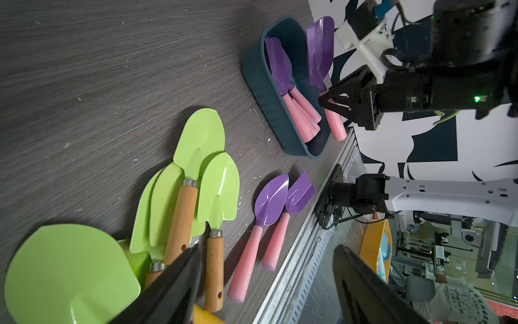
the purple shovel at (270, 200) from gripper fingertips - 24.6 cm
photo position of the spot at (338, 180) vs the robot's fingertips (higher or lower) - higher
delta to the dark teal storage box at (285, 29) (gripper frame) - right 4.1 cm, up 13.3 cm, forward 34.6 cm
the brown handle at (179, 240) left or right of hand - left
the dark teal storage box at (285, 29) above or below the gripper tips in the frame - above
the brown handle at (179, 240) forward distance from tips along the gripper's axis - 7.1 cm
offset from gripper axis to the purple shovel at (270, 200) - right 1.4 cm, down 13.5 cm
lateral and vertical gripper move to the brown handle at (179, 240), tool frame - left 8.9 cm, down 7.2 cm
